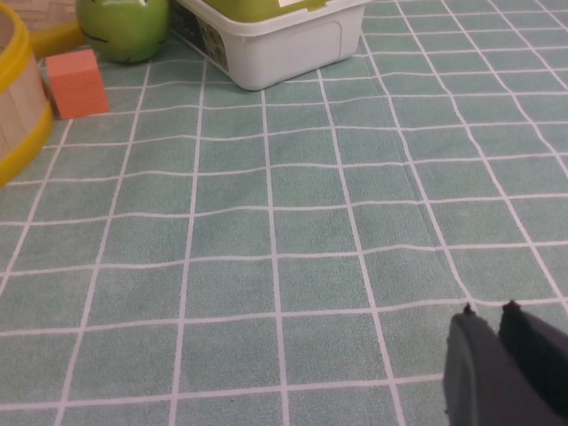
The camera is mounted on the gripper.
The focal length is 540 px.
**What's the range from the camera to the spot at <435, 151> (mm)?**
approx. 373 mm

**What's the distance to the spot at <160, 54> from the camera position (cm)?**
approx. 48.5 cm

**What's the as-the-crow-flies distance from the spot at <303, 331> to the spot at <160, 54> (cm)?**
approx. 32.4 cm

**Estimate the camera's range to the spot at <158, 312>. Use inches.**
approx. 10.7 in

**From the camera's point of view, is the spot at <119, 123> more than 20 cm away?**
yes

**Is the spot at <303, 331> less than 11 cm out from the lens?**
no

